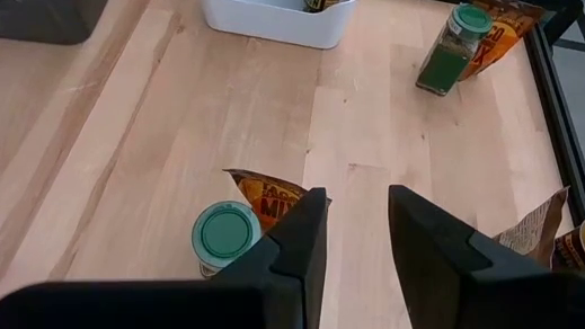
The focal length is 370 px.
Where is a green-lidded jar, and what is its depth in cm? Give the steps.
Location: (227, 228)
Edges: (195, 253), (252, 211)
Size in the image = √((252 - 195)² + (253 - 211)²) = 71 px
Actual size ≈ 4.4 cm
Depth = focal length · actual size / size in the image = 370 · 4.4 / 71 = 22.9 cm
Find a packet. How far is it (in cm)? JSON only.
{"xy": [514, 14], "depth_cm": 39.9}
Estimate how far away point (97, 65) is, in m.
0.418
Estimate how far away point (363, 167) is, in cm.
39.8
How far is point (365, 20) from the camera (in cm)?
52.2
